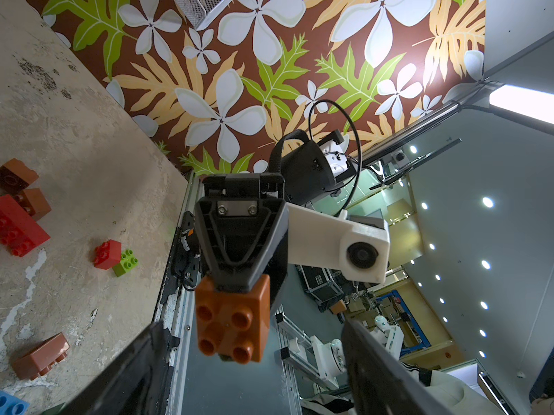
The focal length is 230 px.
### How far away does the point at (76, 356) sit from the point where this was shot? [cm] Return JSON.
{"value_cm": 26.5}

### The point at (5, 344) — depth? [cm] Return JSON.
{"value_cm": 21.3}

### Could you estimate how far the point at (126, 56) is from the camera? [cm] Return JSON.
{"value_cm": 57.4}

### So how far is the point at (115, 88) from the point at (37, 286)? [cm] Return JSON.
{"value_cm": 56.2}

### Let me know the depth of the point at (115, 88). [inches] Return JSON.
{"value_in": 24.0}

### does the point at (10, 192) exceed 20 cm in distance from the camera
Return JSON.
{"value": true}

